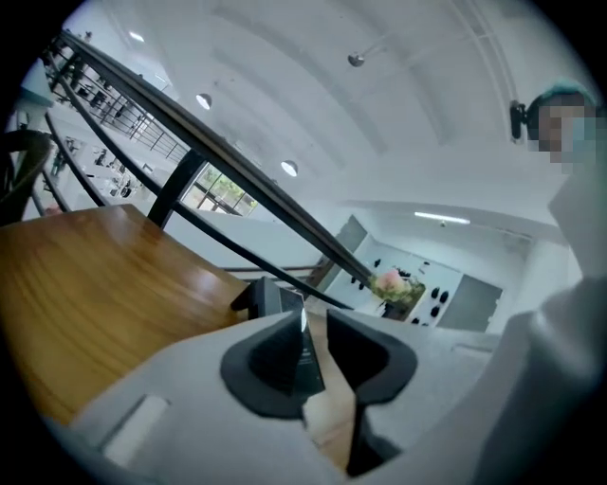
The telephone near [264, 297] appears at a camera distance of 21.3 centimeters.
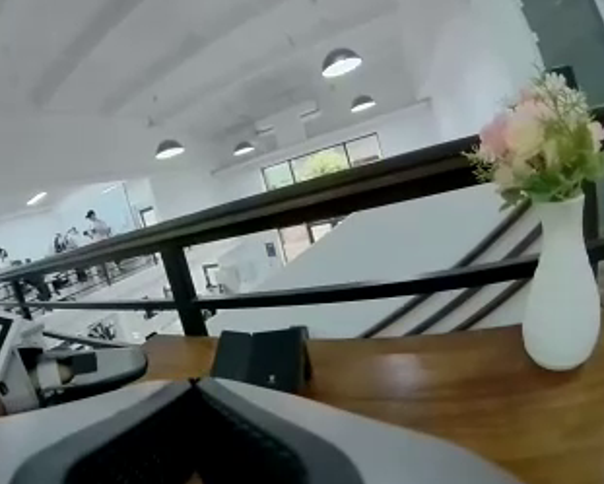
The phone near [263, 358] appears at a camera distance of 38.4 centimeters.
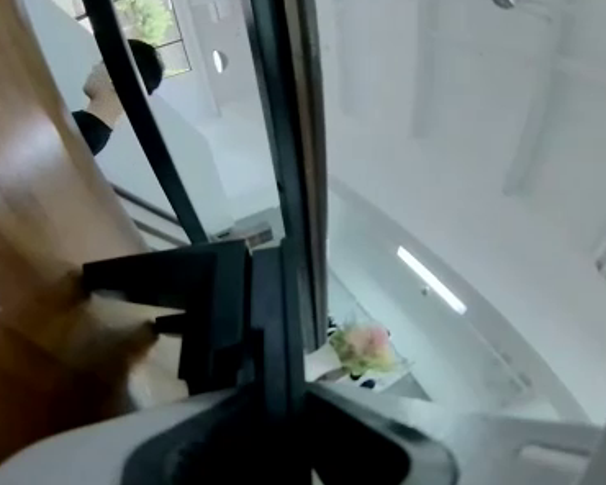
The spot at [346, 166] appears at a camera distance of 309.1 centimeters.
